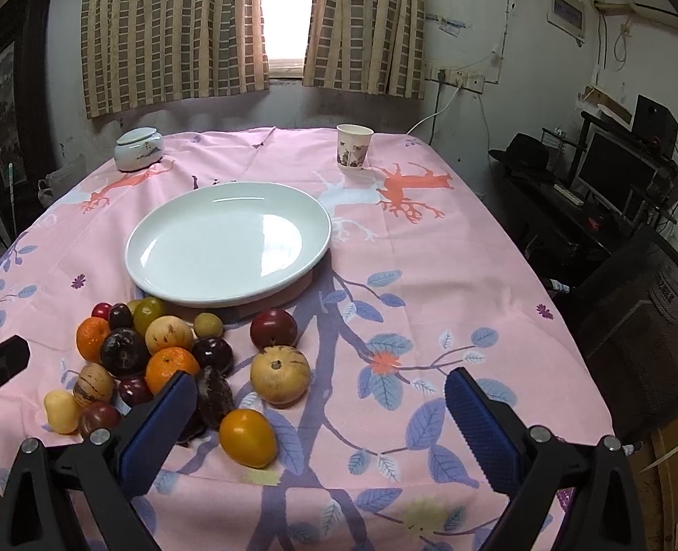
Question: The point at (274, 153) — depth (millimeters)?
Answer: ~627 mm

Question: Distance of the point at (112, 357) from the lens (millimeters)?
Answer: ~193 mm

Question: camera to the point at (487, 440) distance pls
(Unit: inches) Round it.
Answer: ~3 in

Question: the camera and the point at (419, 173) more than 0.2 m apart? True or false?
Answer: True

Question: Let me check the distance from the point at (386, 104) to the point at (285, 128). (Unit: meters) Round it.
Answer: ~0.45 m

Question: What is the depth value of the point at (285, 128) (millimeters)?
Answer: ~1182 mm

